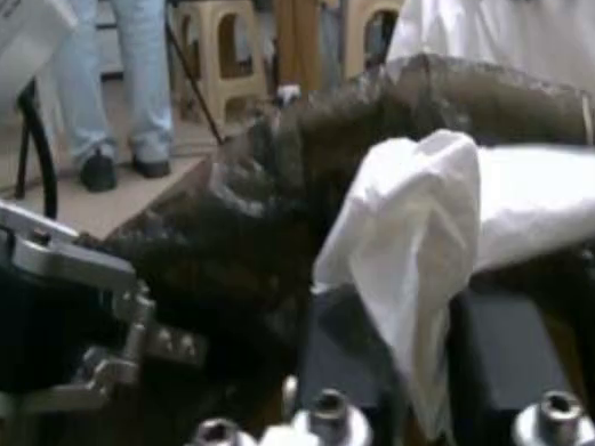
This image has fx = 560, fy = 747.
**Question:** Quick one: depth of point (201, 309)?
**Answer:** around 155 millimetres

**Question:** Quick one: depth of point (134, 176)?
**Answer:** around 1661 millimetres

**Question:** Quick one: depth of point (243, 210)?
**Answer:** around 141 millimetres

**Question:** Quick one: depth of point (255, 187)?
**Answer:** around 140 millimetres

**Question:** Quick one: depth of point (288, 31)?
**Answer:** around 2042 millimetres

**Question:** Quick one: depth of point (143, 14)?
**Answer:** around 1519 millimetres

